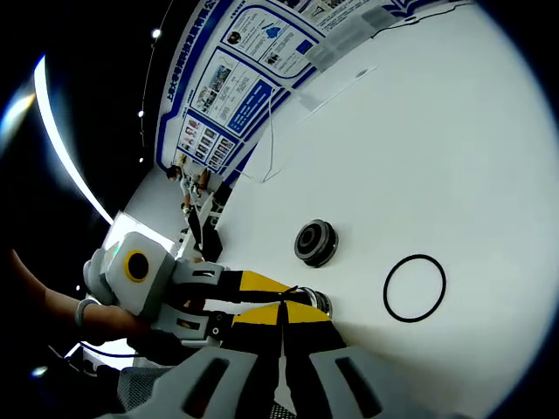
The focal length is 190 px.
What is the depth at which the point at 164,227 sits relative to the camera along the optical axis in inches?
150.27

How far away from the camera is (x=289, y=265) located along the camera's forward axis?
0.205 metres

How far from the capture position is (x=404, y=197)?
4.90 inches

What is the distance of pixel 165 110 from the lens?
2.400 meters

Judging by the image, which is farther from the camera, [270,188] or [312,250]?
[270,188]

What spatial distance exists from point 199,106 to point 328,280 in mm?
3074

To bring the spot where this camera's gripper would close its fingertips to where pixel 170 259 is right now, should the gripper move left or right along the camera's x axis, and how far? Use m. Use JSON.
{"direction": "left", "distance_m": 0.117}

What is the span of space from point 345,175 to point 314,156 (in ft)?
0.370

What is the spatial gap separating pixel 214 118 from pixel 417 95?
2967 mm

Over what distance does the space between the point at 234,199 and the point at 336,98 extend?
0.479 m

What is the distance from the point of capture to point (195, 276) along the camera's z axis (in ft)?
0.506

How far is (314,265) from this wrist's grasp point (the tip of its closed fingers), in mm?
52

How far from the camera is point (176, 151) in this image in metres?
3.302

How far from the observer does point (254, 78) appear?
5.920 ft

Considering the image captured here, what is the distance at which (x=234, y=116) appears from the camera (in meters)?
2.393

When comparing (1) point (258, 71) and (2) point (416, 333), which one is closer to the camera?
(2) point (416, 333)

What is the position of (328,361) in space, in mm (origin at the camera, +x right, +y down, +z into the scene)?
(16, 50, 47)

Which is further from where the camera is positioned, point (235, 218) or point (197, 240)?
point (235, 218)

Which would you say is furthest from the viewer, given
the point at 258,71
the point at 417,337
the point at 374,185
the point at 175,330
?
the point at 258,71

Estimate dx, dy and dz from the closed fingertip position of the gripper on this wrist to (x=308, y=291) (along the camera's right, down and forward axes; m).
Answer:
(0.016, -0.002, 0.009)

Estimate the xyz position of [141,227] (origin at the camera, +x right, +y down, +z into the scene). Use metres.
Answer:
(-3.397, 0.280, 3.511)

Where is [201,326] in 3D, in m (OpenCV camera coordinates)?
(-0.065, 0.088, 0.119)

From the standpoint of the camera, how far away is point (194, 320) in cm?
12.3

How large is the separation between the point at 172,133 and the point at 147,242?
148.46 inches

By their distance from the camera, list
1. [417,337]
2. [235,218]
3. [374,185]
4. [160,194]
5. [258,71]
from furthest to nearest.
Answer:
1. [160,194]
2. [258,71]
3. [235,218]
4. [374,185]
5. [417,337]

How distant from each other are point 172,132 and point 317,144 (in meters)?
3.658

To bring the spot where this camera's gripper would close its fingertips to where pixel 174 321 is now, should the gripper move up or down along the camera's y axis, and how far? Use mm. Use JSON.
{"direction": "down", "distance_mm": 31}
